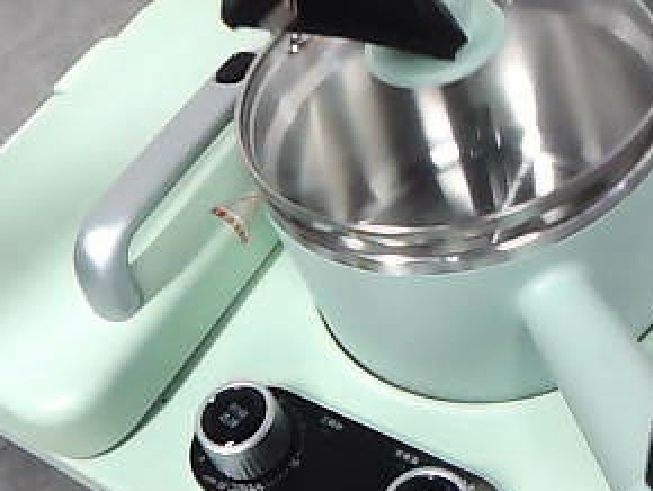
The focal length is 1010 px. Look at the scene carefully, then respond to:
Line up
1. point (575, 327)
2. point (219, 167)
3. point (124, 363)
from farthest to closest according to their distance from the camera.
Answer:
point (219, 167) > point (124, 363) > point (575, 327)

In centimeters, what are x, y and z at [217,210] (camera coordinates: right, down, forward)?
(-4.8, -1.5, 44.1)

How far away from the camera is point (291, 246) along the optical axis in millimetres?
369

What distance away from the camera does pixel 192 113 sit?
43.1 cm

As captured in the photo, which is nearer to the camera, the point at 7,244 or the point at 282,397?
the point at 282,397

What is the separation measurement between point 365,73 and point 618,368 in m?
0.15

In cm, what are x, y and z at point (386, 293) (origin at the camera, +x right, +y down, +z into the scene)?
(2.0, 1.6, 34.5)

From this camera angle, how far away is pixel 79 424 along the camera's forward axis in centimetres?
40.4

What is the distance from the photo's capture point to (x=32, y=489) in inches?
19.08

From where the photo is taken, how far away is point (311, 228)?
0.35 m

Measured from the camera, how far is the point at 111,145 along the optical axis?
48.9 centimetres

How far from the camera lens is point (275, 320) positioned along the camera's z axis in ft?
1.44

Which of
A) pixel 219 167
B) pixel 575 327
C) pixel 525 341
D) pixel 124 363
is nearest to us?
pixel 575 327

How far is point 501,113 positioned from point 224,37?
0.669 ft

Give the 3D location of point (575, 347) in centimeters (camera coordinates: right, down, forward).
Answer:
(7.6, 3.1, 31.4)

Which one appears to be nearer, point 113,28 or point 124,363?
point 124,363

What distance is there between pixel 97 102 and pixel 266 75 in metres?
0.15

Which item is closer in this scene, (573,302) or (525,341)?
(573,302)

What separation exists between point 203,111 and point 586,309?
188 mm

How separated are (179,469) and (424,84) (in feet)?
0.59

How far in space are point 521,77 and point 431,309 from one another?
92 mm

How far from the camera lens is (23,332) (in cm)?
42.9

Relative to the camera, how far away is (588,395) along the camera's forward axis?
0.30 meters
